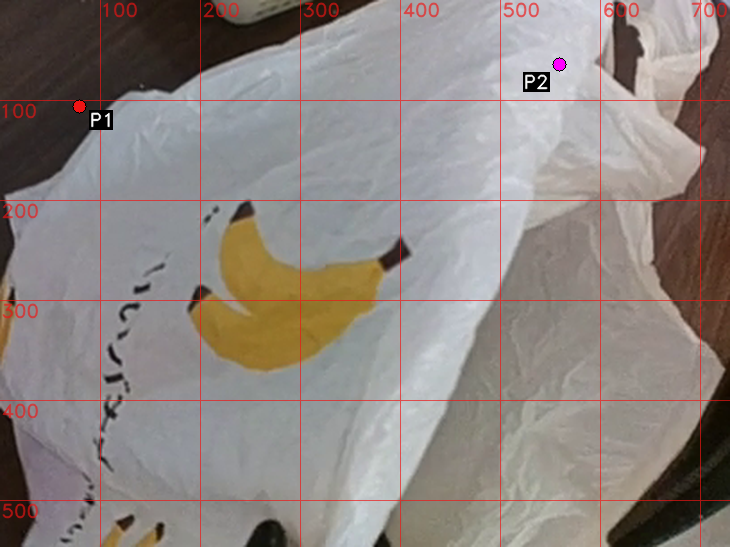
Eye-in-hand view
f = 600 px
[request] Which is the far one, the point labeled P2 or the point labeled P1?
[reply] point labeled P1
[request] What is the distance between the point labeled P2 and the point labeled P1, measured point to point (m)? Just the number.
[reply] 0.324
